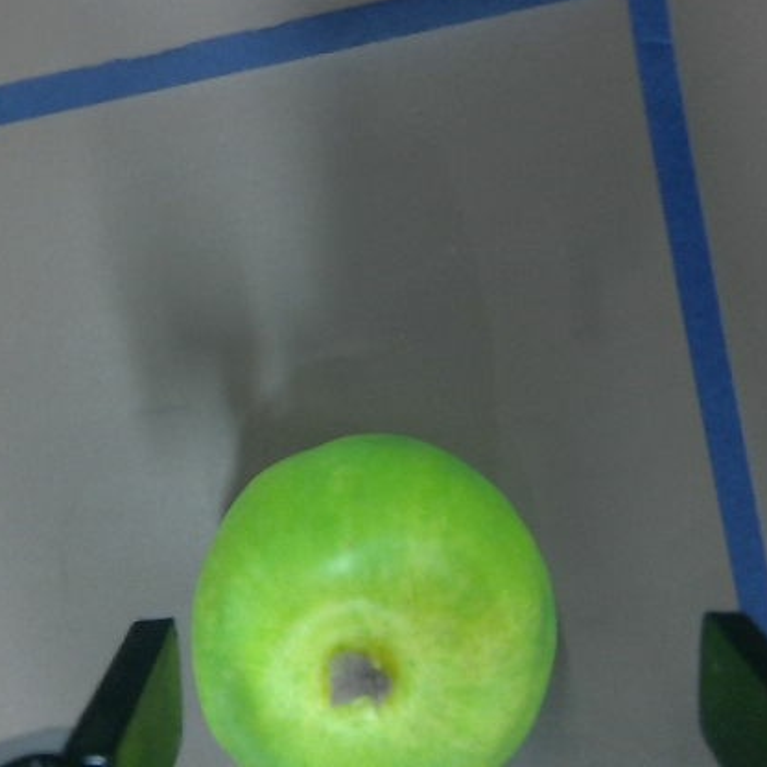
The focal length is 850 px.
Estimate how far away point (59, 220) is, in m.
0.213
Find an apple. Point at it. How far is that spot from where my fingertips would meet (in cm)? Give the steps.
Where the fingertips would meet: at (434, 634), depth: about 16.0 cm
Apple: at (373, 620), depth: about 16.2 cm
Ahead = object depth - fingertip depth = 16.2 - 16.0 = 0.2 cm
Right of the fingertips: about -1.1 cm
Down from the fingertips: about -0.2 cm
Straight-line distance = sqrt(ahead^2 + right^2 + down^2) = sqrt(0.2^2 + (-1.1)^2 + (-0.2)^2) = 1.1 cm
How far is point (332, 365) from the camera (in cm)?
21.6
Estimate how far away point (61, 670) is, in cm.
22.4
